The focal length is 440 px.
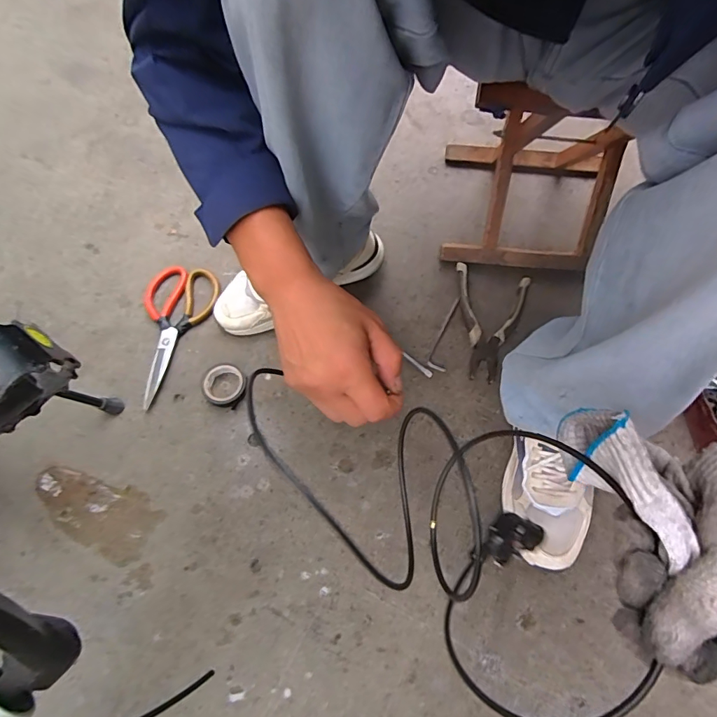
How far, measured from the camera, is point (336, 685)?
1.614 feet

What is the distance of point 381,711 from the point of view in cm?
48.2

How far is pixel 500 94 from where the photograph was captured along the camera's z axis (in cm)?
46.9

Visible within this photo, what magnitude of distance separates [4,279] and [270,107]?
665mm

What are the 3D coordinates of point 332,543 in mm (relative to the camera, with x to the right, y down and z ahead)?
(-32, 235, 556)

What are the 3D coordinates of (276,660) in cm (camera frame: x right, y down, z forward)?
(-9.3, 34.6, 50.2)

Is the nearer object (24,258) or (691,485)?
(691,485)

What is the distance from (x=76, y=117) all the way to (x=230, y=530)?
0.82 metres

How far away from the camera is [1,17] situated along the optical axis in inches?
37.65

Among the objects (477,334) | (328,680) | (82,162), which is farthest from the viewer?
(82,162)

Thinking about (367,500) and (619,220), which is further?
(367,500)

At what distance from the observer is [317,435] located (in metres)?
0.61

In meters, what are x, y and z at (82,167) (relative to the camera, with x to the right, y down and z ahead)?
(-0.500, -0.346, 0.805)

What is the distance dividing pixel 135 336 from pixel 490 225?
573 millimetres

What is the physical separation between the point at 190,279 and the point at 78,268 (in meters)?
0.19

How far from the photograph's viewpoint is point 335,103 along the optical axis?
1.048 feet

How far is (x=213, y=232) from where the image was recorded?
0.38 meters

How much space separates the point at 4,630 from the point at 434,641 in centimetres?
43.6

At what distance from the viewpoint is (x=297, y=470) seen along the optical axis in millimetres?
589

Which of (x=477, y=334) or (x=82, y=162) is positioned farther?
(x=82, y=162)

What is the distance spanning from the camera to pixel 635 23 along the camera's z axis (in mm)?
343

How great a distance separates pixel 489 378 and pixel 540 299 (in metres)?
0.16

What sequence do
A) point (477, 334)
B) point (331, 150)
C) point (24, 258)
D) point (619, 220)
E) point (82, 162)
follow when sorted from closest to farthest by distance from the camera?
point (619, 220), point (331, 150), point (477, 334), point (24, 258), point (82, 162)
